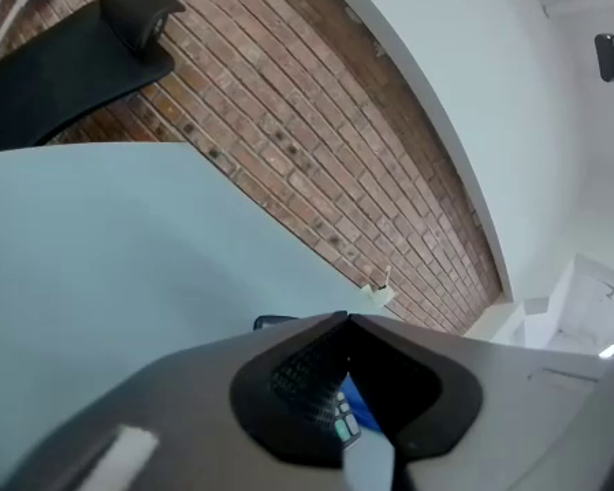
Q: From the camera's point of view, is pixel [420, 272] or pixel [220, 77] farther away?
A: For pixel [220, 77] versus pixel [420, 272], the deeper object is pixel [420, 272].
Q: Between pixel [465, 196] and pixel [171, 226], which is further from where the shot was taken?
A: Comparing how far pixel [171, 226] and pixel [465, 196] are from the camera, the farther is pixel [465, 196].
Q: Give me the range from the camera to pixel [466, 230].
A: From the viewpoint of this photo, pixel [466, 230] is 35.8 inches away.
